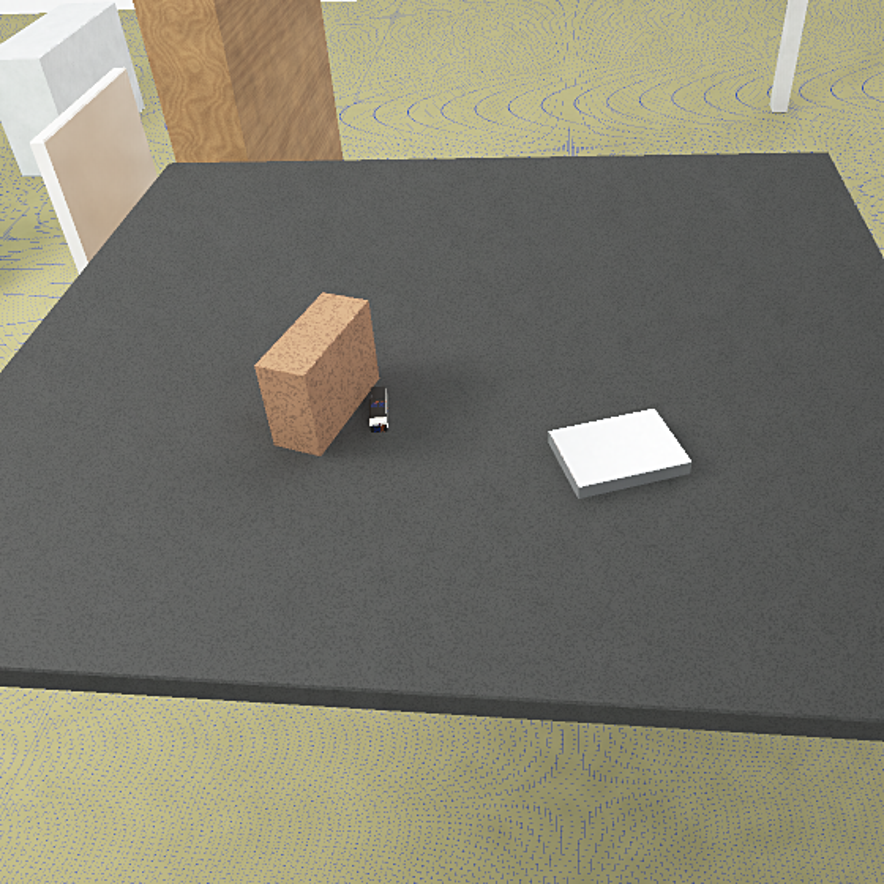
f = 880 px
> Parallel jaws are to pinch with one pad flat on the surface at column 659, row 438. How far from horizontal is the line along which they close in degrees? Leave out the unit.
90
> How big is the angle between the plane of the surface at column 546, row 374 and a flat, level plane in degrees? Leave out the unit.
0
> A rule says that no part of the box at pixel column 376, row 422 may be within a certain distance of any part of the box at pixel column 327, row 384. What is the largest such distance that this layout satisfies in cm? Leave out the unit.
0.6
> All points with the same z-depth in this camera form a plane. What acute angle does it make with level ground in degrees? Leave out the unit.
49
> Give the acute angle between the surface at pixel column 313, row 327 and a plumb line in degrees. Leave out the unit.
90
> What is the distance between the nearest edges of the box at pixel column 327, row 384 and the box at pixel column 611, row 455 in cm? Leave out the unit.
22.1
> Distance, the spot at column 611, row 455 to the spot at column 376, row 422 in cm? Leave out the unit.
25.3
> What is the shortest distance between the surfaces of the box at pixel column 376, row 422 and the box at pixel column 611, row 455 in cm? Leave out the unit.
17.5
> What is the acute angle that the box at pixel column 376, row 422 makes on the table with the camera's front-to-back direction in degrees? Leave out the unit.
0
